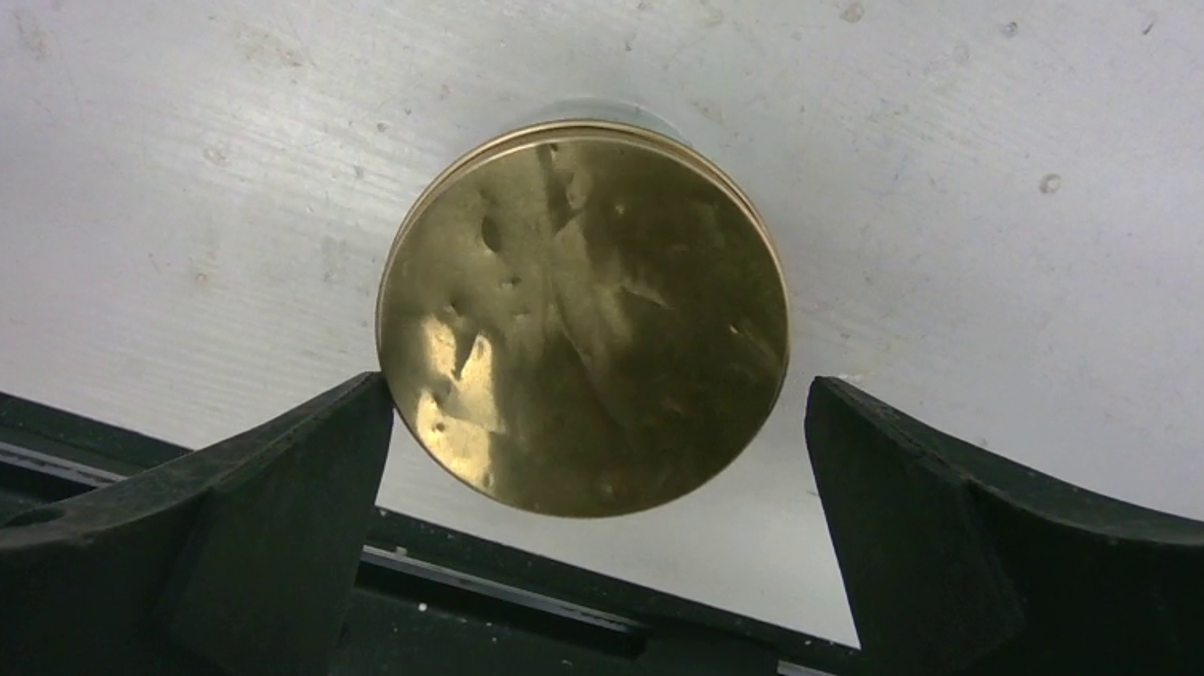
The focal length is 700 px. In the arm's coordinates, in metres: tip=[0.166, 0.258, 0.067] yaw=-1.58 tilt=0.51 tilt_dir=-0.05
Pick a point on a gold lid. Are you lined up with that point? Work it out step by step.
Gold lid: pixel (584, 308)
Where the gripper would land: (596, 385)
Offset right in the image ≈ -0.002 m
Offset up in the image ≈ 0.022 m
Image right, in the arm's axes = (cos(yaw), sin(yaw)) = (cos(-1.58), sin(-1.58)) = (-0.009, -1.000)
Image up, in the arm's axes = (-sin(yaw), cos(yaw)) = (1.000, -0.009)
Move = offset right × image right + offset up × image up = -0.002 × (-0.009, -1.000) + 0.022 × (1.000, -0.009) = (0.022, 0.002) m
New position = tip + move = (0.166, 0.258) + (0.022, 0.002) = (0.188, 0.260) m
Distance to move = √(0.022² + 0.002²) = 0.022 m
Lined up (within 0.02 m)? 0.022 ≥ 0.02, so no
